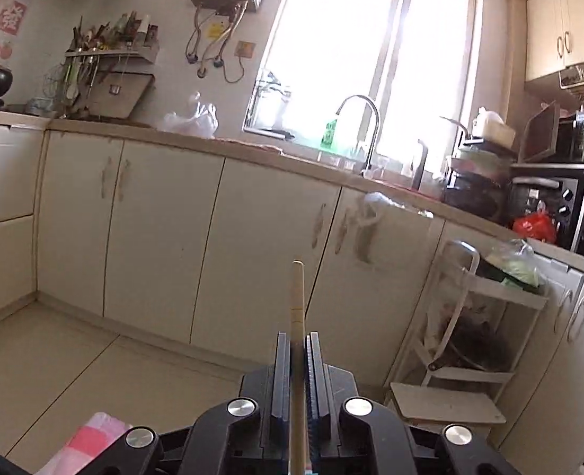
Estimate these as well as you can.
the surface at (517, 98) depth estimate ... 1357 millimeters
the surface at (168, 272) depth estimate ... 1051 millimeters
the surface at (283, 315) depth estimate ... 1073 millimeters
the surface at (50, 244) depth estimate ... 1032 millimeters
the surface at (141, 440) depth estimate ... 60 millimeters
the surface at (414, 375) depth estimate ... 953 millimeters
